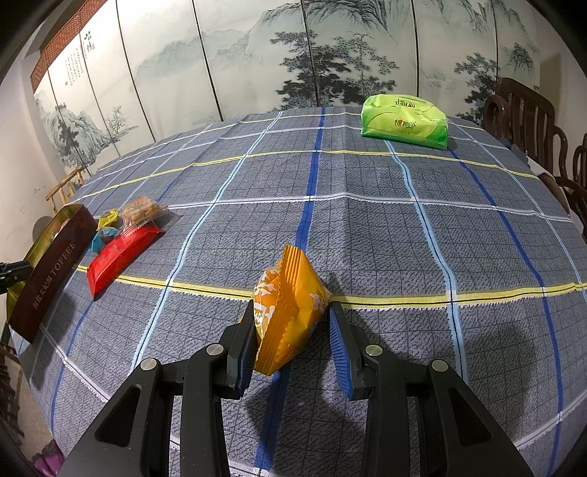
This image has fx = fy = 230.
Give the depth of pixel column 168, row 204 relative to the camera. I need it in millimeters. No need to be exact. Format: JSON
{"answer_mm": 254}
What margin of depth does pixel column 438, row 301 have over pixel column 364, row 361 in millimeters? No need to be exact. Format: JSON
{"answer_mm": 47}
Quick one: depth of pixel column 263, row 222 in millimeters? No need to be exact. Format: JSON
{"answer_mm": 196}
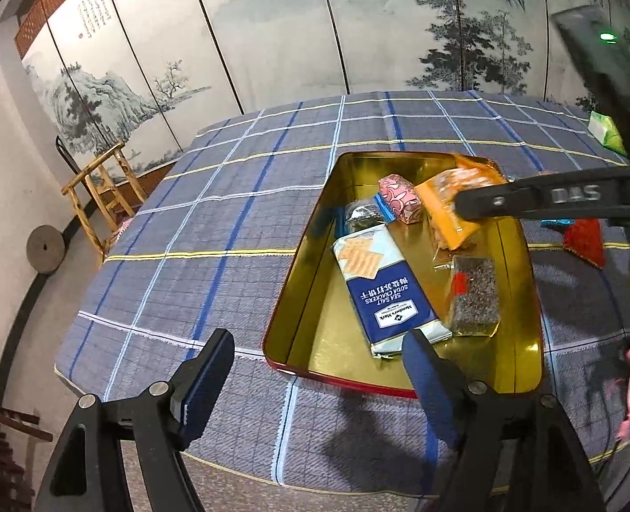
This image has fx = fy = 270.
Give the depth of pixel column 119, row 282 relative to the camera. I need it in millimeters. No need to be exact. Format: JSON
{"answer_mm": 319}
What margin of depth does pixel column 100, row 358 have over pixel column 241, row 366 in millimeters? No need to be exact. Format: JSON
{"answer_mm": 33}
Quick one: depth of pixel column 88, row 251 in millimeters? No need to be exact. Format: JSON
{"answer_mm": 1855}
